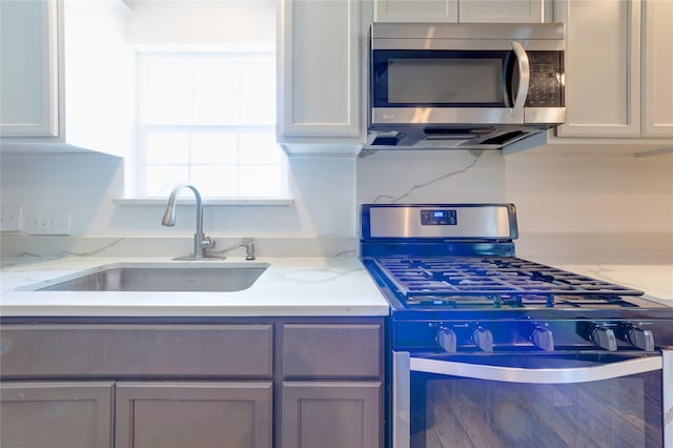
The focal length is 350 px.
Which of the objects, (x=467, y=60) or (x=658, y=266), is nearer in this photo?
(x=467, y=60)

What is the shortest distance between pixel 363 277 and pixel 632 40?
131 centimetres

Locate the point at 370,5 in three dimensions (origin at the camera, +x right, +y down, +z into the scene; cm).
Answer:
(12, -78, 127)

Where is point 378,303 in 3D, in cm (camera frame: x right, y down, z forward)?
(10, 20, 89)

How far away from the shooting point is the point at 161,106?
178cm

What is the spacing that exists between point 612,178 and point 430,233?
91 centimetres

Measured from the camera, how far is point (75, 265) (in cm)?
142

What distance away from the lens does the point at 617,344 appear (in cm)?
85

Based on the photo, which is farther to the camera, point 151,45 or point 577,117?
point 151,45

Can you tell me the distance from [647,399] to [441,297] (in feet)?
1.79

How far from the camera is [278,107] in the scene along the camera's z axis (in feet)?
4.12

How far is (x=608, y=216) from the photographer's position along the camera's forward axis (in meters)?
1.63

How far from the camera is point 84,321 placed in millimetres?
895

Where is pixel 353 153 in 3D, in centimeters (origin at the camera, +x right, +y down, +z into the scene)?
(7, -31, 152)

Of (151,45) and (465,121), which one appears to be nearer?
(465,121)

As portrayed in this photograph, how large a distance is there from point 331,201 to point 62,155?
4.07 feet

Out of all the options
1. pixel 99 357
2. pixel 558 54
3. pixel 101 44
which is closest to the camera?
pixel 99 357

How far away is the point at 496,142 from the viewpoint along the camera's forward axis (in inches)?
60.4

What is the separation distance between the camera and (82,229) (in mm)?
1631

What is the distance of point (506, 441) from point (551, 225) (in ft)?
3.63

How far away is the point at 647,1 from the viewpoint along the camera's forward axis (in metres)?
1.29

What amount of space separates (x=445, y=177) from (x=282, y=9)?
95 cm

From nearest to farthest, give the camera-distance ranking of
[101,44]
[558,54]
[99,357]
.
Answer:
[99,357], [558,54], [101,44]
